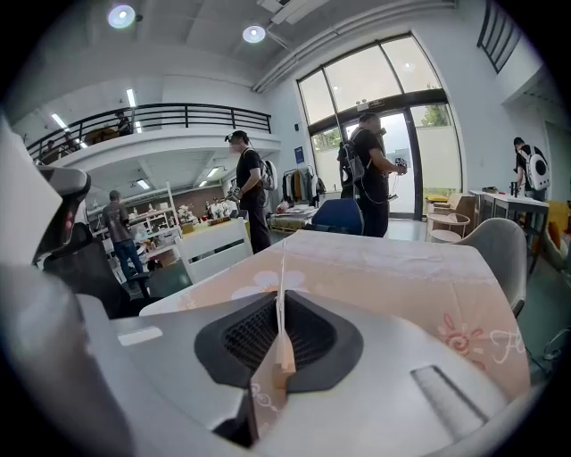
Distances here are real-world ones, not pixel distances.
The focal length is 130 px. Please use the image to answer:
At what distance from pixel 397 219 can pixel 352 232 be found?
2806 millimetres

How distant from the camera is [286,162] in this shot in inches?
156.81

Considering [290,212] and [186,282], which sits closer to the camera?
[186,282]

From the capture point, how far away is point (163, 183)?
14.217 feet

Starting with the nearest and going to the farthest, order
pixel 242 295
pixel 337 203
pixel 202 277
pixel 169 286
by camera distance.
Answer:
pixel 242 295 → pixel 202 277 → pixel 337 203 → pixel 169 286

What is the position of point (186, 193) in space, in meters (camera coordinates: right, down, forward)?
(-4.845, -1.584, 5.608)

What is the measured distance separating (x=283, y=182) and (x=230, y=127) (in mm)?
2161

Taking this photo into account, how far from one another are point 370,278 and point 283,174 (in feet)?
14.272

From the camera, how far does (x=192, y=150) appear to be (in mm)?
2464

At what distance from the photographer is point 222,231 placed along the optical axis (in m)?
0.659

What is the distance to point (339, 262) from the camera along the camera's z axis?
0.356 m

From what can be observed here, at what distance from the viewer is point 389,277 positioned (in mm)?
251

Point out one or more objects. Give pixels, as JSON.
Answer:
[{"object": "card", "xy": [282, 287]}]

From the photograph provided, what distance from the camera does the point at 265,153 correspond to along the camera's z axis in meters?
4.380

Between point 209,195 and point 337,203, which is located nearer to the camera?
point 337,203

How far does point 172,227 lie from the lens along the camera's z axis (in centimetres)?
244.4

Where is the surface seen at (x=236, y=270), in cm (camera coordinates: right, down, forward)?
(-15.5, 14.2, 40.6)

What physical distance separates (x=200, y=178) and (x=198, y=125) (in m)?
2.783
